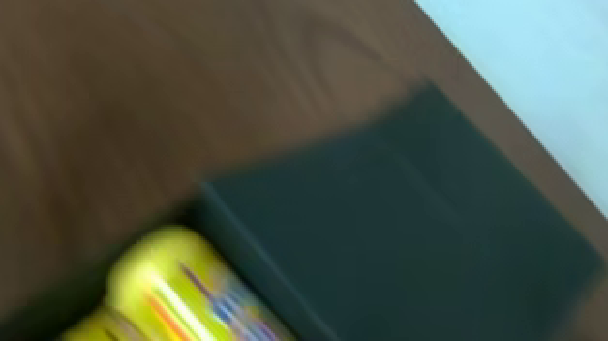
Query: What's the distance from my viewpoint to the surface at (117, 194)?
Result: Depth: 39.4 centimeters.
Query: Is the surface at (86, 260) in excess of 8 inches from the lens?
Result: yes
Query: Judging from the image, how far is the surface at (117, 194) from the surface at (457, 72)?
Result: About 28.9 centimeters, straight-line.
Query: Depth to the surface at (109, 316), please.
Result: Roughly 32.3 centimeters from the viewpoint.
